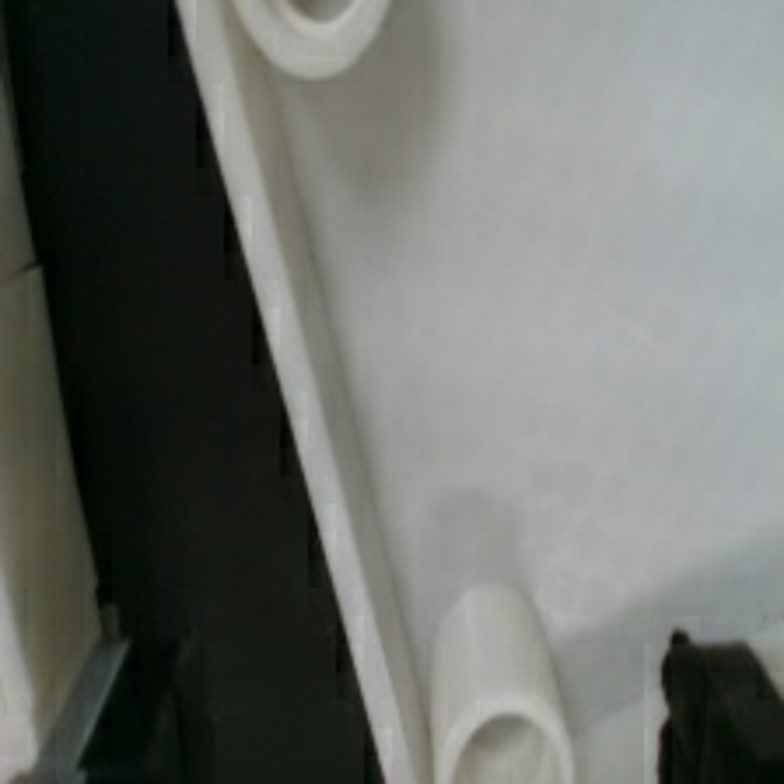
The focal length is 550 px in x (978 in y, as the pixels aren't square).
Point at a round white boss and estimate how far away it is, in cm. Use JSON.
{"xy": [491, 701], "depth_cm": 12.3}
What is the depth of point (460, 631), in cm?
13.9
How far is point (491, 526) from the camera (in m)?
0.144
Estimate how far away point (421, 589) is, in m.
0.145
